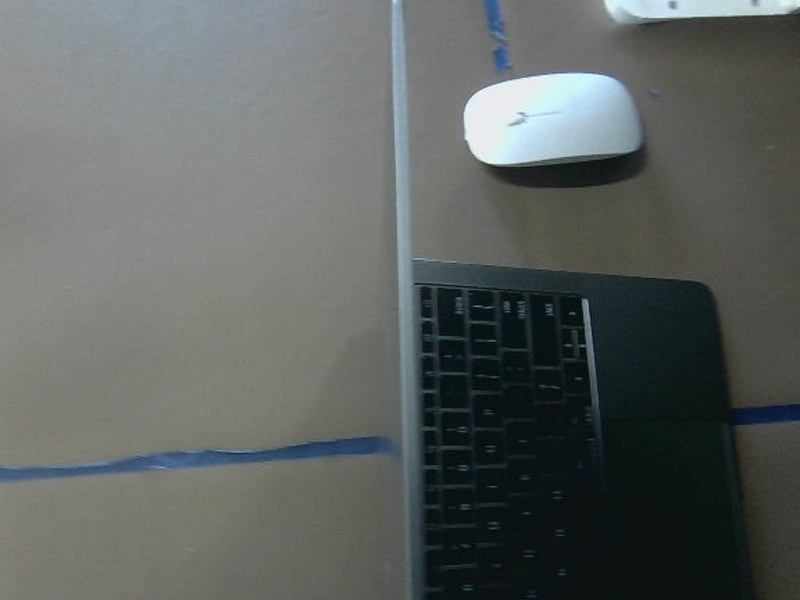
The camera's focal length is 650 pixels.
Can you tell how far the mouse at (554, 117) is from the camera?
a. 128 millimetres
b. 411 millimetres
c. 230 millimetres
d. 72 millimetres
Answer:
b. 411 millimetres
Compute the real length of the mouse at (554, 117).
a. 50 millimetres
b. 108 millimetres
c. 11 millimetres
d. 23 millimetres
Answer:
b. 108 millimetres
